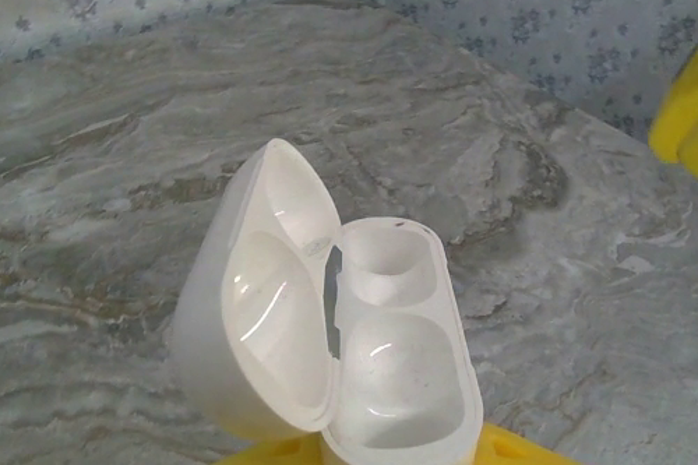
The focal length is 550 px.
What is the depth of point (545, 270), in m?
0.42
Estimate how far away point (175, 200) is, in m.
0.38
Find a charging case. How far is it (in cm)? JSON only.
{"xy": [316, 323], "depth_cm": 7.5}
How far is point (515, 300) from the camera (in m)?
0.39
